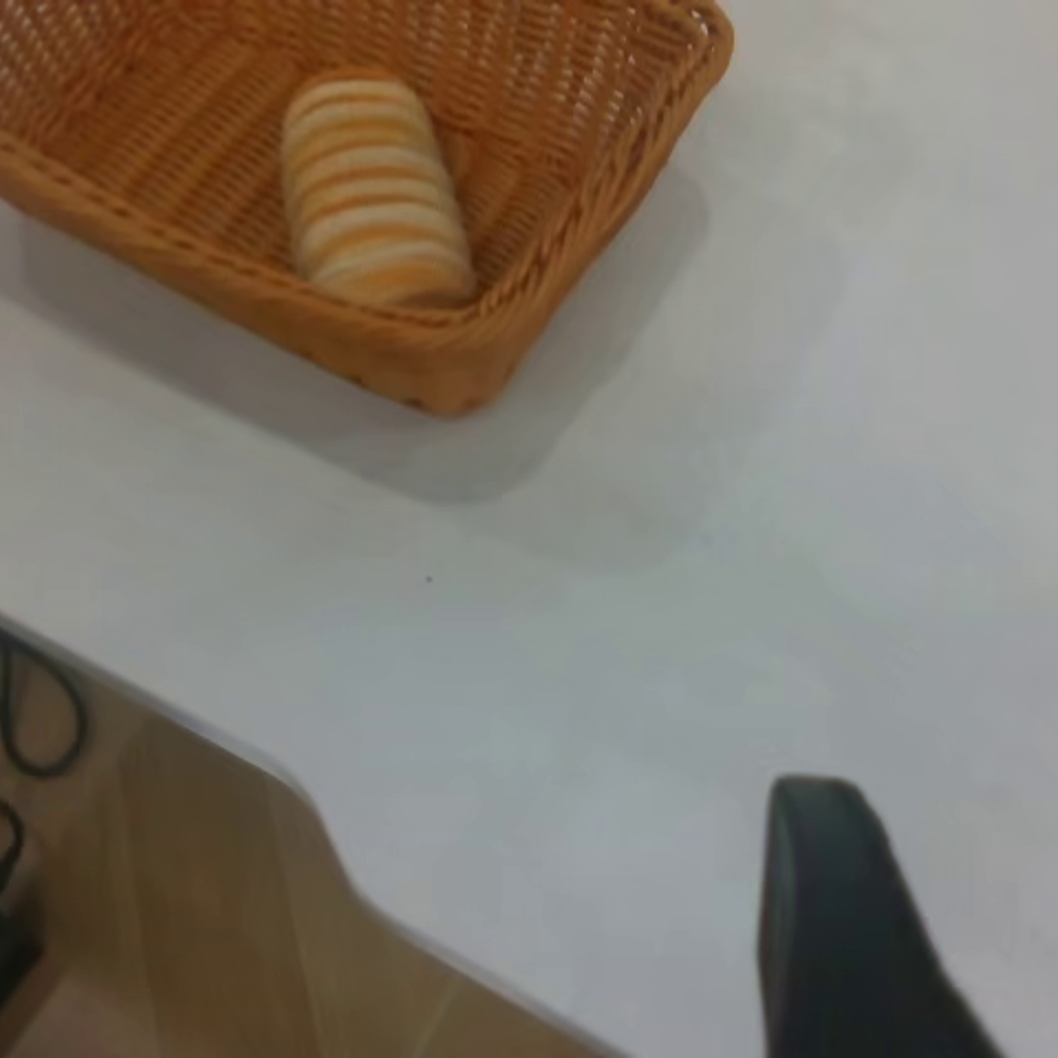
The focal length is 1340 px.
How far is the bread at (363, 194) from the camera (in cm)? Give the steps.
Physical size ≈ 6.2 cm
Edge pixels: (288, 209), (450, 178)
Size in pixels = √((450 - 288)² + (209 - 178)²) = 165 px
Depth = focal length × physical size / size in pixels = 1340 × 6.2 / 165 = 50.4 cm
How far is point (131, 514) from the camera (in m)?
0.489
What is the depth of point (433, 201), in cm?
49.0
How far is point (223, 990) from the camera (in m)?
1.248
